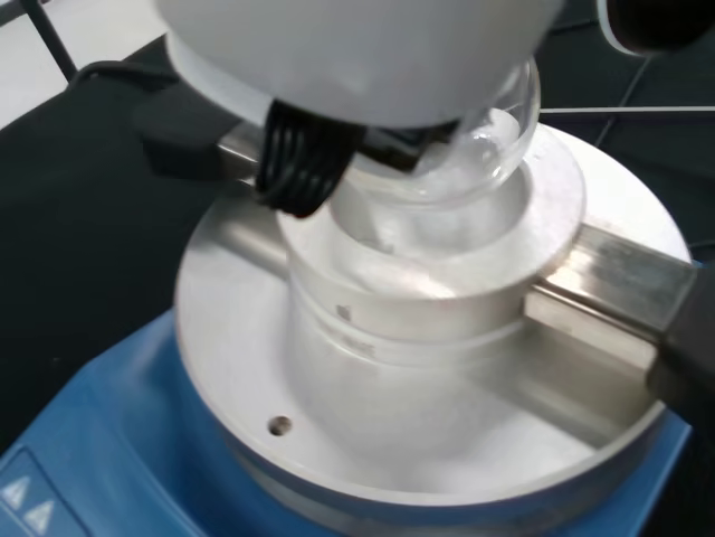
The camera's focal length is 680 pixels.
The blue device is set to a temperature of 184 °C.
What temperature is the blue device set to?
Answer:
The blue device is set to 184 °C.
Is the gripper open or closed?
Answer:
It isn't clear from this photo whether the gripper is open or closed.
If I'm looking through this camera, how far away is the round metal block seen at x=447, y=336?
Answer:
15.9 centimeters.
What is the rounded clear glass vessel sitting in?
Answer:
It is sitting in the hollow of a round, silver metal block.
Measure how far the round metal block seen at x=447, y=336 and the spot at pixel x=40, y=62 are from each other.
Answer:
202.7 centimeters.
Quick one: the blue heater seen at x=68, y=459 or the spot at pixel x=657, y=133, which is farther out from the camera?
Answer:
The spot at pixel x=657, y=133.
I want to know how far the blue heater seen at x=68, y=459 is from the spot at pixel x=104, y=52.
Answer:
192.6 centimeters.
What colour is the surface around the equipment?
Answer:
The surface around the equipment is black.
